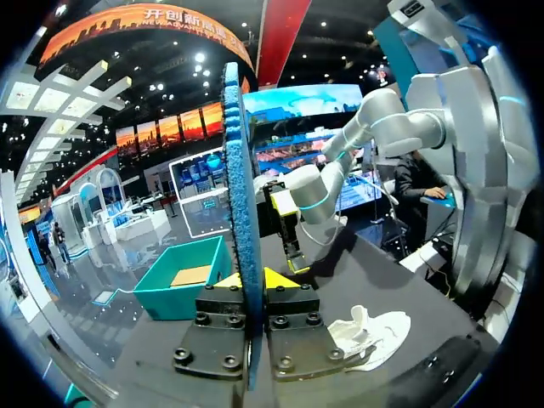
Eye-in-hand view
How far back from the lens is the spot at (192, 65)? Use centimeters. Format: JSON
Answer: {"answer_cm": 336.5}
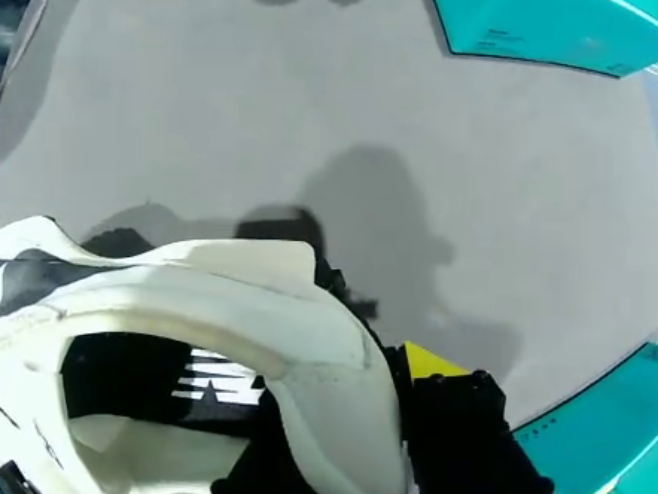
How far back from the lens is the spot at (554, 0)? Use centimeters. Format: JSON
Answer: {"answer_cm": 13.4}
